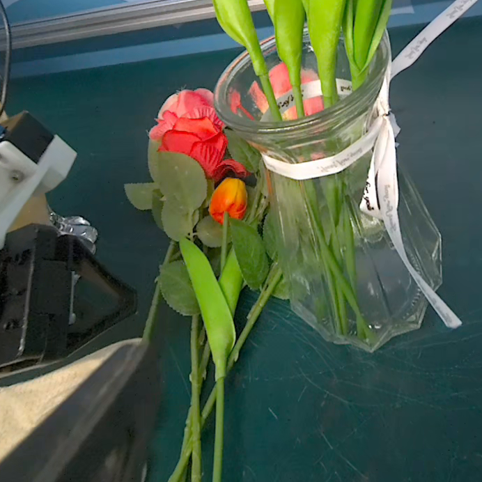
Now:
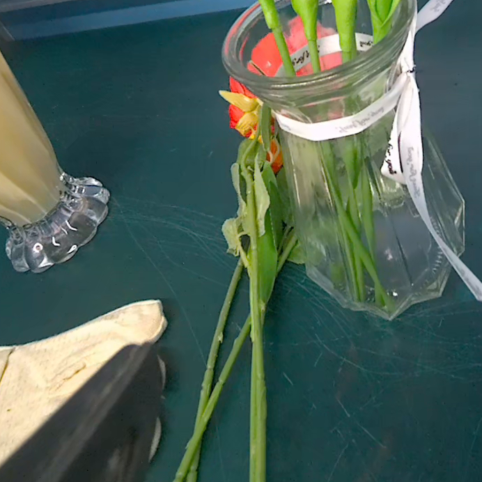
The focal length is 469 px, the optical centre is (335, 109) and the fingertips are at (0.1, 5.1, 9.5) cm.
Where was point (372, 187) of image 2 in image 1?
[353, 223]
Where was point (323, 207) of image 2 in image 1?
[307, 243]
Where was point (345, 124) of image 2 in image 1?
[327, 164]
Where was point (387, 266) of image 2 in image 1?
[369, 300]
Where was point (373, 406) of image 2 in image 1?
[355, 438]
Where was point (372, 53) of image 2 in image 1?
[350, 100]
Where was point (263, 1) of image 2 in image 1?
[251, 49]
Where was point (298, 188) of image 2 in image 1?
[283, 225]
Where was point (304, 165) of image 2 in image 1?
[288, 203]
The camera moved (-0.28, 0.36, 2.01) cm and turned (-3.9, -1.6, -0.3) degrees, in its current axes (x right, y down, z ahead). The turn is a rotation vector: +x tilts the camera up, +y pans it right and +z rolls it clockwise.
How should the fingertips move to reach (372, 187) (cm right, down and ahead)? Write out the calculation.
Match in image 1: (353, 223)
Lens distortion: small
With the camera's turn undone = (353, 223) rotated by (3.9, 1.6, 0.3) degrees = (365, 190)
Disparity in x = 365 - 372 = -7 px, too small to triangulate
Depth ~ 24.3 cm
Right of the camera ~ 2.0 cm
Down from the camera ~ 3.8 cm
Offset = (right, down, depth) - fingertips = (2.0, 3.8, 24.3) - (0.1, 5.1, 9.5) = (1.9, -1.3, 14.8) cm
If I closed now, would that point be between the fingertips? no
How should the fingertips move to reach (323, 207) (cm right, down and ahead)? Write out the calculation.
Match in image 1: (307, 243)
Lens distortion: small
With the camera's turn undone = (307, 243) rotated by (3.9, 1.6, 0.3) degrees = (320, 209)
Disparity in x = 320 - 323 = -3 px, too small to triangulate
Depth ~ 25.9 cm
Right of the camera ~ -0.6 cm
Down from the camera ~ 5.1 cm
Offset = (right, down, depth) - fingertips = (-0.6, 5.1, 25.9) - (0.1, 5.1, 9.5) = (-0.7, 0.0, 16.4) cm
If I closed now, would that point be between the fingertips? no
